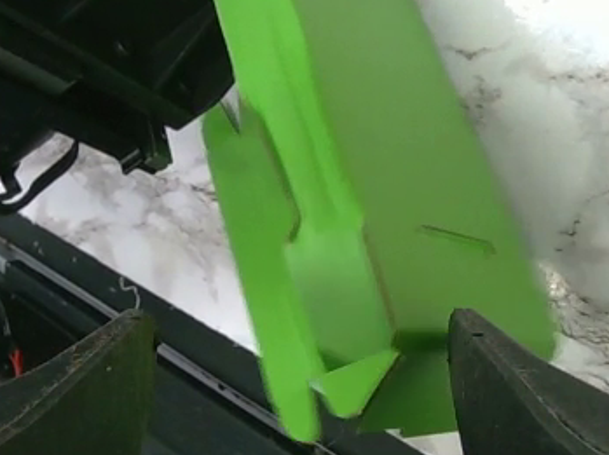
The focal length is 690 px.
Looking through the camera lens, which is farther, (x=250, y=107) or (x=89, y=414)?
(x=250, y=107)

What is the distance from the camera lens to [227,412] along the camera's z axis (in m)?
0.355

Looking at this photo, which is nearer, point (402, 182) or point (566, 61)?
point (402, 182)

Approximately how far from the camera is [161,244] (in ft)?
1.219

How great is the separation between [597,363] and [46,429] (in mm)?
192

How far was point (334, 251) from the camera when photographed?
16.0 centimetres

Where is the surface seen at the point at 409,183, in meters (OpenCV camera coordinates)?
(0.028, -0.012, 0.182)

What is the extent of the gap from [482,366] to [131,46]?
16.8cm

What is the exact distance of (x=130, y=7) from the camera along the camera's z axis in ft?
0.719

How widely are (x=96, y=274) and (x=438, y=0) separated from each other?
10.39 inches

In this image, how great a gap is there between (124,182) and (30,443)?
12.23 inches

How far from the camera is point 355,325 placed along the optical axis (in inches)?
6.12

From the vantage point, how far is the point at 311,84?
16.4 cm

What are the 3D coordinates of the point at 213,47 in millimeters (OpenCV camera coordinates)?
(-32, -64, 245)

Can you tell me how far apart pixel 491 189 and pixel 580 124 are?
0.120 ft

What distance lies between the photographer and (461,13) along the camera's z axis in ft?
0.812

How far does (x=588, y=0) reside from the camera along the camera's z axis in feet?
0.718

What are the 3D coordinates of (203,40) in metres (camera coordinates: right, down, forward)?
(-0.035, -0.065, 0.240)

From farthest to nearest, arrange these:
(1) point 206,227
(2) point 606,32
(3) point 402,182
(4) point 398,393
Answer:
(1) point 206,227 > (2) point 606,32 > (3) point 402,182 > (4) point 398,393

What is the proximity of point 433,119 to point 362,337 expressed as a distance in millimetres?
89

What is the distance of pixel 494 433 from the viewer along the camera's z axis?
107 mm

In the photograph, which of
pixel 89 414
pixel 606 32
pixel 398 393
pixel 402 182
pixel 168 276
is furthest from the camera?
pixel 168 276

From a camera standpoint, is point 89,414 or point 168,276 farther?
point 168,276
